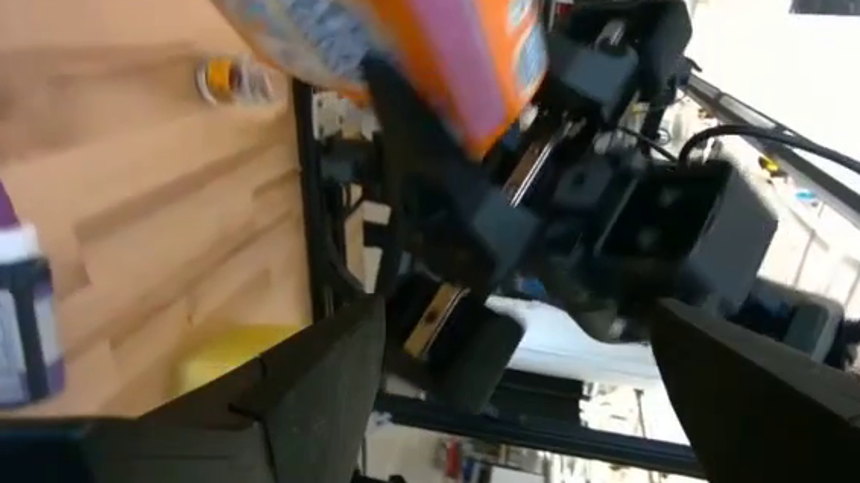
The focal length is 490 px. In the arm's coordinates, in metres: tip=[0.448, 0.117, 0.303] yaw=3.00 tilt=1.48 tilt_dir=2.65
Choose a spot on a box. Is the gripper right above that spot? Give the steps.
Box: at (395, 29)
Spot straight below the gripper: left of the picture
Gap right in the picture ≈ 0.049 m
Gap up in the picture ≈ 0.046 m
Picture right, in the arm's axes = (cos(yaw), sin(yaw)) = (cos(3.00), sin(3.00)) = (-0.990, 0.141)
Picture up, in the arm's axes = (-sin(yaw), cos(yaw)) = (-0.141, -0.990)
Move = gap right × picture right + gap up × picture up = 0.049 × (-0.990, 0.141) + 0.046 × (-0.141, -0.990) = (-0.055, -0.039) m
Target = tip + move = (0.448, 0.117) + (-0.055, -0.039) = (0.393, 0.078) m
Length of the move = √((-0.055)² + (-0.039)²) = 0.067 m
Lined up (within 0.02 m)? 0.067 ≥ 0.02, so no
